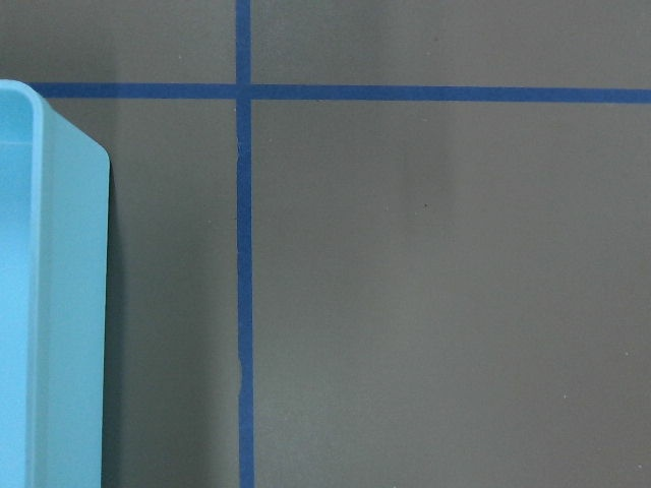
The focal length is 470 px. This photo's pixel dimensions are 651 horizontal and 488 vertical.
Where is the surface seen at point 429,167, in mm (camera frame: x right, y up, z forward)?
(73, 53, 330)

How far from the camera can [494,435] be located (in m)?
0.336

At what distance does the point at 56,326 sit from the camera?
0.768 feet

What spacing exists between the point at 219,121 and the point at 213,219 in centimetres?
6.7

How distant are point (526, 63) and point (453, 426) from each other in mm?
263

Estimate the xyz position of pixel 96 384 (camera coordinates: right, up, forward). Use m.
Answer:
(-0.145, -0.090, 0.295)

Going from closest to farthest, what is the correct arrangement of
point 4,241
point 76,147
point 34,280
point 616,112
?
point 34,280
point 76,147
point 4,241
point 616,112

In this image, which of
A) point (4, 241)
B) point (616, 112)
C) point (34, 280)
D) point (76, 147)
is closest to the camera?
point (34, 280)

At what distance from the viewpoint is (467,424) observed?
0.334 metres

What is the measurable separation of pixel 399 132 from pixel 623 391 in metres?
0.250

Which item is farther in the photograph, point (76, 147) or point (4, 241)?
point (4, 241)

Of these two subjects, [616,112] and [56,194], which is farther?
[616,112]

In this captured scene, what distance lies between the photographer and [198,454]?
323 millimetres

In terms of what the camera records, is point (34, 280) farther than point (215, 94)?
No

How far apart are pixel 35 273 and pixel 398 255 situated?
8.55 inches

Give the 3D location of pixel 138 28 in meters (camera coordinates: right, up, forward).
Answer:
(-0.126, 0.144, 0.316)

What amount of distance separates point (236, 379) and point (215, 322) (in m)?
0.042

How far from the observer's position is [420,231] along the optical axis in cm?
33.0

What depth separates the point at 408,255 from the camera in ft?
1.082

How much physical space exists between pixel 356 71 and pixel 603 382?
0.938 ft

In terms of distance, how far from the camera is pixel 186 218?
320 millimetres

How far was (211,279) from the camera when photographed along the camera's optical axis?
0.321 m

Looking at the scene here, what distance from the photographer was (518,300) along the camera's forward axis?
0.335m
